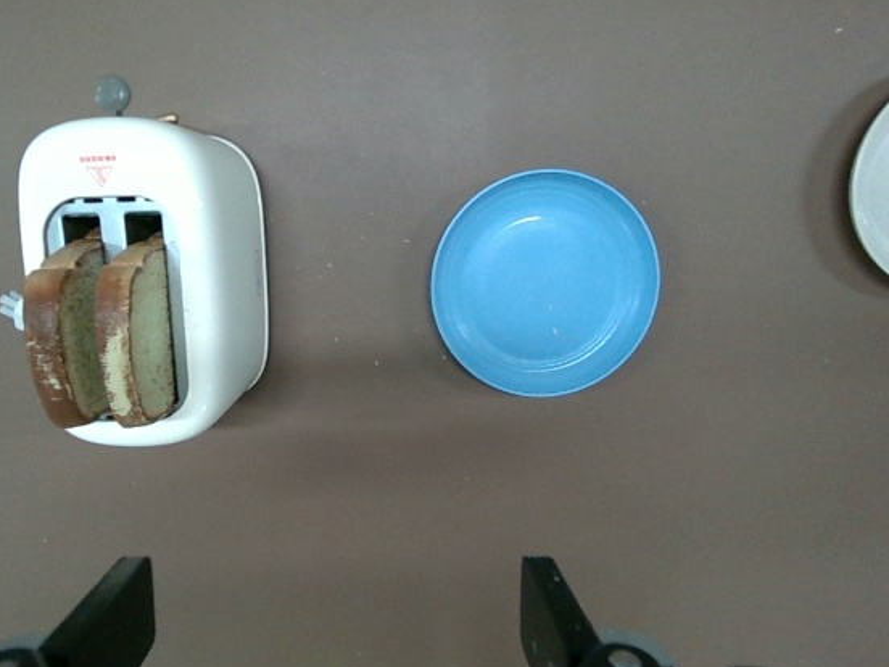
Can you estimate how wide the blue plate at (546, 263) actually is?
7.8in
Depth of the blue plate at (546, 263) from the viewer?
21.9in
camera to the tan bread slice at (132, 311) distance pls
13.8in
